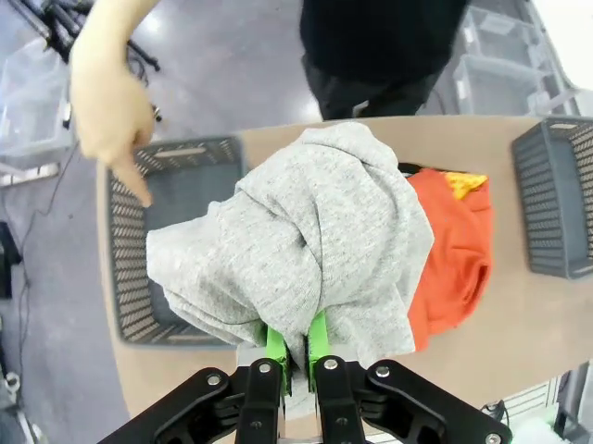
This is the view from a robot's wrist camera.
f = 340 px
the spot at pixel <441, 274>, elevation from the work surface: 11.8 centimeters
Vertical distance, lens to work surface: 57.2 centimeters
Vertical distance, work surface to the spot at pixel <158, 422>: 49.3 centimeters
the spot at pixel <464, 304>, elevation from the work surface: 10.8 centimeters
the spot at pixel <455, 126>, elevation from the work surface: 0.0 centimeters
